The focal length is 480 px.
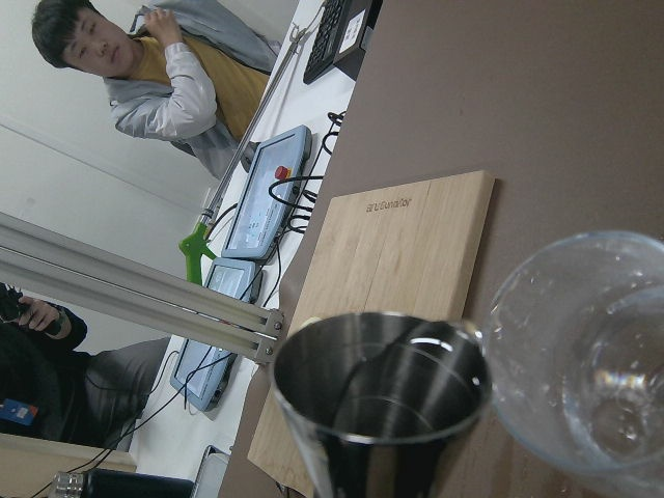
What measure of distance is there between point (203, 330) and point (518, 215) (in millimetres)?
367

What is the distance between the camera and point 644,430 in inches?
5.83

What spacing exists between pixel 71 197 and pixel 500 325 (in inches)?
95.33

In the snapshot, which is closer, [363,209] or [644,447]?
[644,447]

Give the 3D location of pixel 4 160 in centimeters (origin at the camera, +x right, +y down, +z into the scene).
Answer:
(-140.9, -39.4, 206.5)

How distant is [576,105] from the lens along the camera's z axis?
15.52 inches

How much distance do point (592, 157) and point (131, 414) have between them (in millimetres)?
1310

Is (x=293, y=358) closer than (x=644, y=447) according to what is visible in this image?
No

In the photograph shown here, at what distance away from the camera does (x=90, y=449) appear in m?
1.121

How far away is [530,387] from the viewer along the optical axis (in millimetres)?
153

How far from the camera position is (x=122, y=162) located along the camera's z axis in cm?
233.2

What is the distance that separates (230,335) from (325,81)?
0.701m

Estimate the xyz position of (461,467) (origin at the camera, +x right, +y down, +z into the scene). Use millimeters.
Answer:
(94, 158, 353)

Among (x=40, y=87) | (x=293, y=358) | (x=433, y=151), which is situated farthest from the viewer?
(x=40, y=87)

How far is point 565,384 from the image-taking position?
158mm

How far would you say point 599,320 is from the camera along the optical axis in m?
0.152

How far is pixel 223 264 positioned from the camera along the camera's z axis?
1054 millimetres

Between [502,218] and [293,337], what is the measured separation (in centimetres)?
26.6

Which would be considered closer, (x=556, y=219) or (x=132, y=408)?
(x=556, y=219)

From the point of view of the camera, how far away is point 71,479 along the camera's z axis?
758 mm

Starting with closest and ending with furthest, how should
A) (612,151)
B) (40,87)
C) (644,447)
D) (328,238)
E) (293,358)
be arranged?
(644,447) < (293,358) < (612,151) < (328,238) < (40,87)

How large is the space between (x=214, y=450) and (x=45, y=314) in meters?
0.644

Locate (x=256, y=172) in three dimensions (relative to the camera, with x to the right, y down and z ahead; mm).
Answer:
(-176, -184, 1120)
